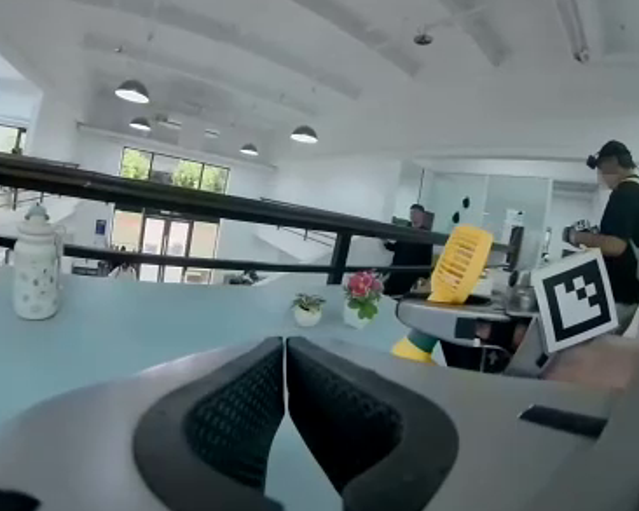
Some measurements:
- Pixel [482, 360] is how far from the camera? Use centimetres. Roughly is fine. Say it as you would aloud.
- Twenty-three centimetres
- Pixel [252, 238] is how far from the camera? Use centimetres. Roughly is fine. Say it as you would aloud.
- Seven hundred seven centimetres
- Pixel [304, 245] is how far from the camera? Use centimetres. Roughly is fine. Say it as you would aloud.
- Six hundred seventeen centimetres
